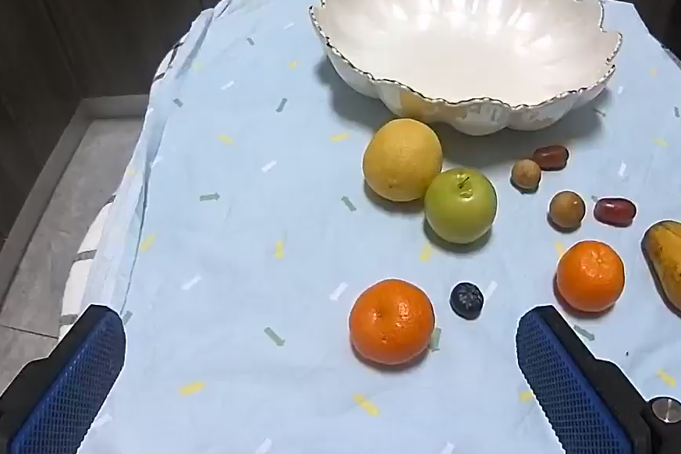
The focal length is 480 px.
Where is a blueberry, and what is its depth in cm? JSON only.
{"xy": [467, 299], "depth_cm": 26.7}
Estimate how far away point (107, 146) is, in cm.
112.1
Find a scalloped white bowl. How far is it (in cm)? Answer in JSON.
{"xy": [463, 33], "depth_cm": 47.5}
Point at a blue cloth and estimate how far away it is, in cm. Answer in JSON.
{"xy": [210, 236], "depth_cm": 32.4}
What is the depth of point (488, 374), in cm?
24.5
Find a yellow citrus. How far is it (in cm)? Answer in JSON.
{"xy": [402, 158], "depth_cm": 30.7}
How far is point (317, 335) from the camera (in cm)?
27.2
